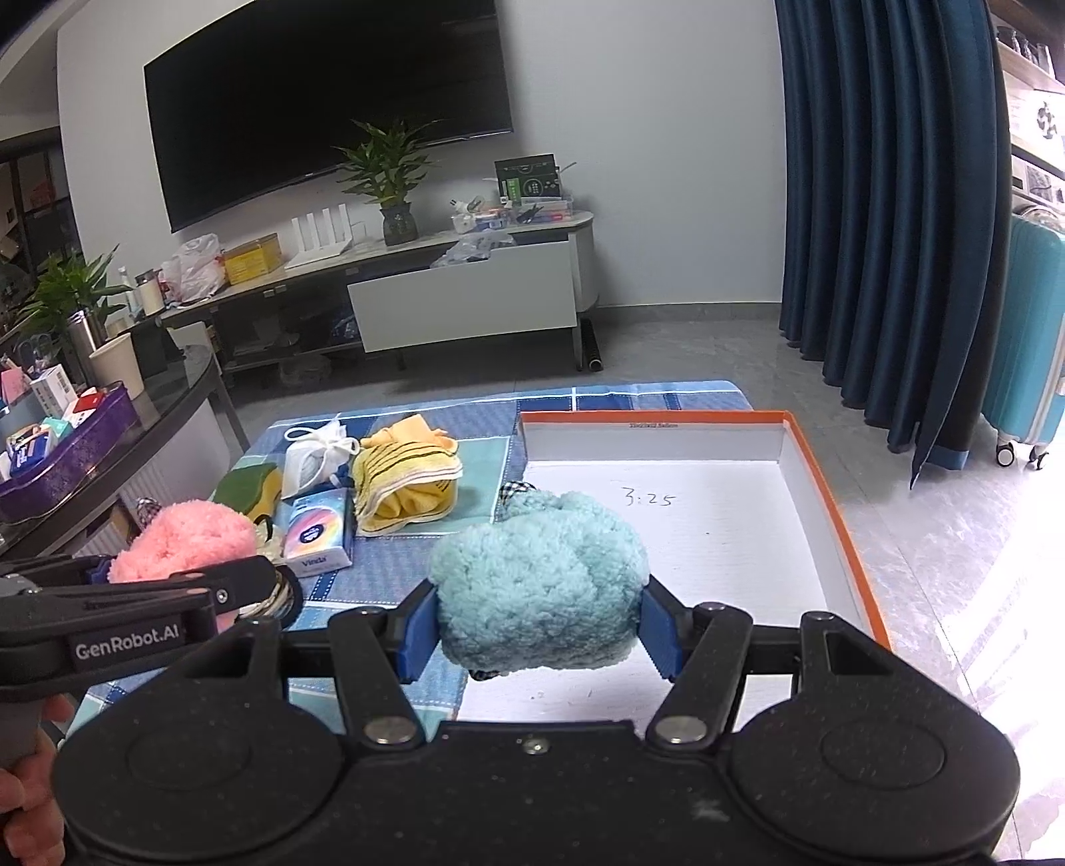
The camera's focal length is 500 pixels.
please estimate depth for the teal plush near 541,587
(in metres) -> 0.115 m
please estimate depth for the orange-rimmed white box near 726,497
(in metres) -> 0.353 m
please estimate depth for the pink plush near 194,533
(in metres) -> 0.150 m
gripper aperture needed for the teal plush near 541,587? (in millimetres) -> 53 mm
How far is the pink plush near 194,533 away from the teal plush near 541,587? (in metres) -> 0.132 m
